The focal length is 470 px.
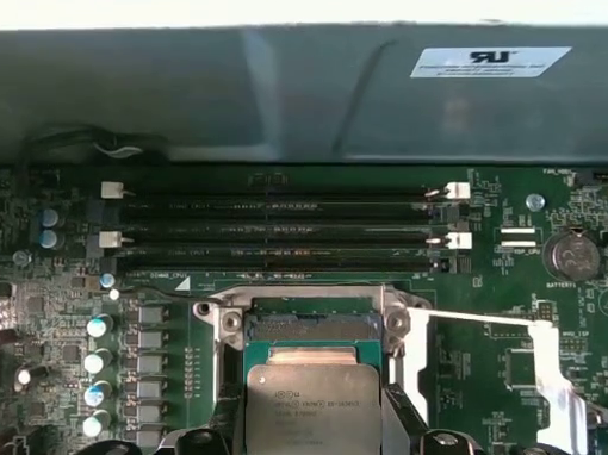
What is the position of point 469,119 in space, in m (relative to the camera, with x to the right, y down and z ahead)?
(0.052, -0.034, 0.150)

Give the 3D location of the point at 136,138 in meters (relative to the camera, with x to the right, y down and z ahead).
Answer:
(-0.066, -0.035, 0.183)

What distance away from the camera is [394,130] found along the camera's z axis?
163mm

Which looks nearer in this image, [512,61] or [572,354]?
[512,61]

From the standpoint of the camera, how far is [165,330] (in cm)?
20.2

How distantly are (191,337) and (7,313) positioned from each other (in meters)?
0.083

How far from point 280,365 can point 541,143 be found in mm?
130

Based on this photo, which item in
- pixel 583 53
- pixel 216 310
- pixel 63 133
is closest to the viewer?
pixel 583 53

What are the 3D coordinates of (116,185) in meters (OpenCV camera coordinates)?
(-0.077, -0.017, 0.190)

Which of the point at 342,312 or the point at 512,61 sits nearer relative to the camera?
the point at 512,61

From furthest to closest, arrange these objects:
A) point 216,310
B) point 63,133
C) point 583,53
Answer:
1. point 216,310
2. point 63,133
3. point 583,53

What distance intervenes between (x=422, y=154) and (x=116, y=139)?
12.6cm

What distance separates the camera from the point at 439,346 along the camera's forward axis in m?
0.208

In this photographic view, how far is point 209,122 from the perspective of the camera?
157mm

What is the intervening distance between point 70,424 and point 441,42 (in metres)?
0.207

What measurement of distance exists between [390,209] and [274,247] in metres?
0.053

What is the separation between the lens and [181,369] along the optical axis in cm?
20.3

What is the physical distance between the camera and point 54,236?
0.672 ft

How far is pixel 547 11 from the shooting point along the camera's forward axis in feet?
0.204

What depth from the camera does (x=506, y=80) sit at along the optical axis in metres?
0.115

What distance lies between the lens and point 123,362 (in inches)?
7.97

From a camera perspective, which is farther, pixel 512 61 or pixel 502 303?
pixel 502 303

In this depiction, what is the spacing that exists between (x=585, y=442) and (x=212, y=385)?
137 millimetres
